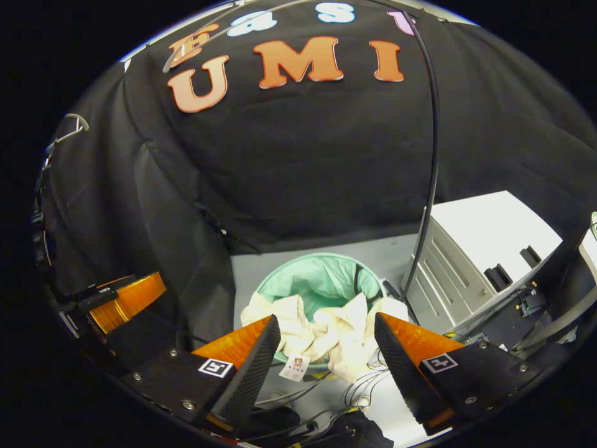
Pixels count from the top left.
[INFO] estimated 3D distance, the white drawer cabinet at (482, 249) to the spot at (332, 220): 0.881 meters
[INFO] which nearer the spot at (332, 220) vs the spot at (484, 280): The spot at (484, 280)
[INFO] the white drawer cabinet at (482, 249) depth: 0.406 meters
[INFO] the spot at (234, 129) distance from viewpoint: 0.825 meters
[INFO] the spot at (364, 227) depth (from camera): 1.242 meters
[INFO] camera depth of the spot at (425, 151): 0.872 meters
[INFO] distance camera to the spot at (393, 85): 0.662 meters
